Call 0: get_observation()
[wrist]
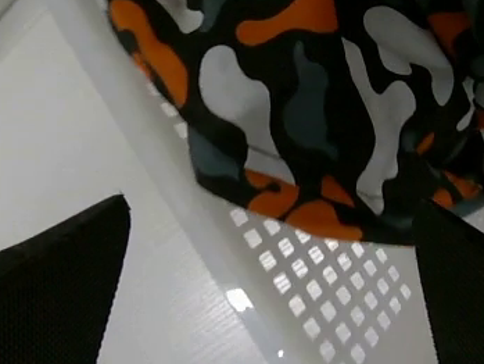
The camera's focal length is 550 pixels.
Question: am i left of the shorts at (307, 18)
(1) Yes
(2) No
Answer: 1

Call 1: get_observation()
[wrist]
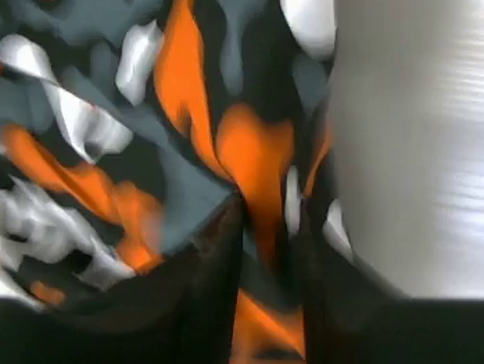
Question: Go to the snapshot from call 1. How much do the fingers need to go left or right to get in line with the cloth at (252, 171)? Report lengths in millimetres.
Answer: 3 mm to the left

